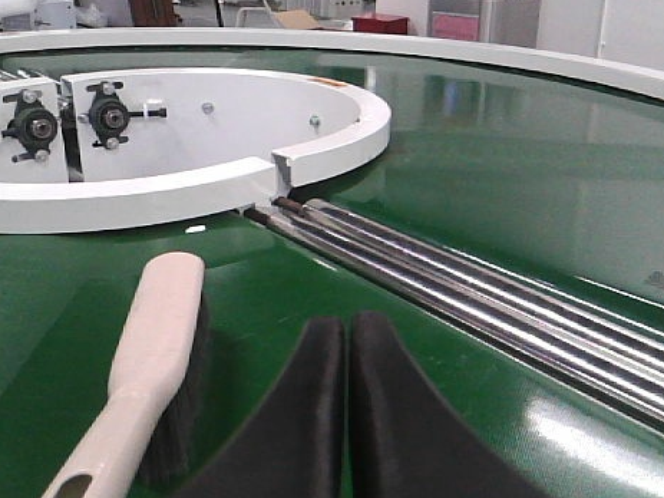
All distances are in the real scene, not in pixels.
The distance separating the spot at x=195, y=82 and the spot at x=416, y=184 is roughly 524 mm.
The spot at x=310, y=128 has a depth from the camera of 1086 mm.
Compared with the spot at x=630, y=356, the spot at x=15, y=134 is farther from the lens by 547 mm.
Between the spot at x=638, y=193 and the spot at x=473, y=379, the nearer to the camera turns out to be the spot at x=473, y=379.
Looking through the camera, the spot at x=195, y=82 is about 1135 mm away.
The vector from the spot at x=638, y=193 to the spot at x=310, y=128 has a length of 514 mm.
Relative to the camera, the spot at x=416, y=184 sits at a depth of 766 mm.
